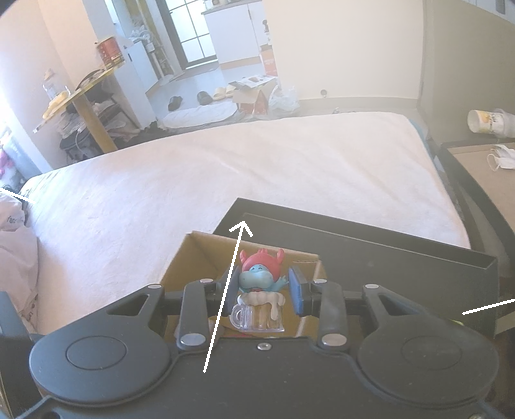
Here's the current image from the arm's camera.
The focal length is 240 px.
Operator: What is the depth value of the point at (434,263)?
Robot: about 26.3 centimeters
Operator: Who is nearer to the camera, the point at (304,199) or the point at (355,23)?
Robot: the point at (304,199)
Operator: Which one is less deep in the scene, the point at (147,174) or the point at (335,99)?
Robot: the point at (147,174)
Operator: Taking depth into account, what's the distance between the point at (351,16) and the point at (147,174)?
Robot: about 130.0 centimeters
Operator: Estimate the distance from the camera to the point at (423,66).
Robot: about 101.3 centimeters
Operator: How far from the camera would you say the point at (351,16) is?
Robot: about 91.5 centimeters
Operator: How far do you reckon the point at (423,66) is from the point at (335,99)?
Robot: about 65.3 centimeters
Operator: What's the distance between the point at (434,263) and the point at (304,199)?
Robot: about 23.2 centimeters
